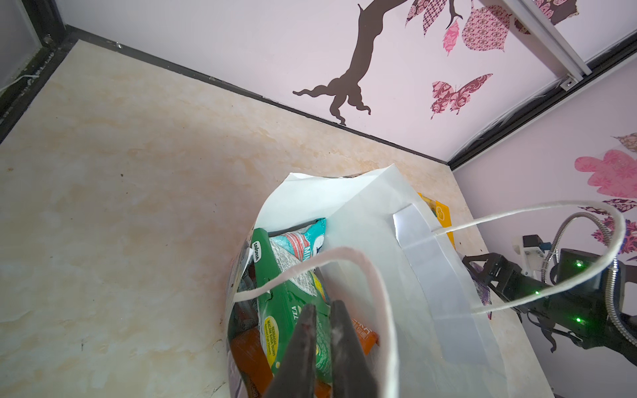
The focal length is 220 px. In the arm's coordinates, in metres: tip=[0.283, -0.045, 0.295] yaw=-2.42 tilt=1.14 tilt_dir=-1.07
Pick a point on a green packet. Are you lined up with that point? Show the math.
Green packet: pixel (282, 303)
Spot straight below the gripper: (228, 348)
Error right in the picture ≈ 0.015 m
Error up in the picture ≈ 0.024 m
Picture right, in the arm's axes = (cos(yaw), sin(yaw)) = (cos(-2.42), sin(-2.42)) = (-0.751, -0.661)
Picture up, in the arm's axes = (-sin(yaw), cos(yaw)) = (0.661, -0.751)
Move = error right × picture right + error up × picture up = 0.015 × (-0.751, -0.661) + 0.024 × (0.661, -0.751) = (0.005, -0.028) m
New position = tip + move = (0.283, -0.045) + (0.005, -0.028) = (0.288, -0.073) m
Length of the move = √(0.005² + (-0.028)²) = 0.028 m
Lined up (within 0.02 m)? 0.028 ≥ 0.02, so no
